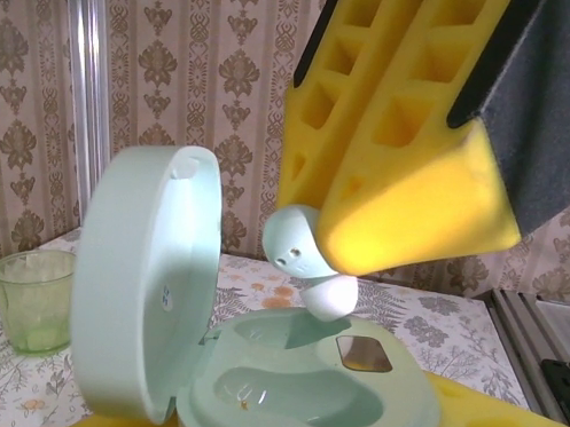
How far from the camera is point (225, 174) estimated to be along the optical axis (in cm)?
78.7

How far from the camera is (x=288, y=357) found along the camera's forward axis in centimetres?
7.4

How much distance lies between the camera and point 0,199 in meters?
0.66

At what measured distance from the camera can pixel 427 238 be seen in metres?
0.09

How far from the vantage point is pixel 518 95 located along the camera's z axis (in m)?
0.07

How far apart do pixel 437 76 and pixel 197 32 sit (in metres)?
0.72

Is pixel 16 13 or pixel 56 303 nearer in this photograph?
pixel 56 303

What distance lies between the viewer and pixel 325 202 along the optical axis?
0.10 meters

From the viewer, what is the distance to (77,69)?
76.2 centimetres

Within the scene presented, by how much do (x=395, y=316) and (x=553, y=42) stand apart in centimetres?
58.2

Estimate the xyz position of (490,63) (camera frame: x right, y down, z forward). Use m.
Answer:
(0.033, -0.024, 0.071)

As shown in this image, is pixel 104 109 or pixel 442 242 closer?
pixel 442 242

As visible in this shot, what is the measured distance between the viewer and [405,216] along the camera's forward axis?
0.08m

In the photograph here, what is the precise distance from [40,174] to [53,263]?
293 millimetres

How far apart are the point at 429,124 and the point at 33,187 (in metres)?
0.76

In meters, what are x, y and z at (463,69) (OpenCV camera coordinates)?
(0.030, -0.024, 0.074)
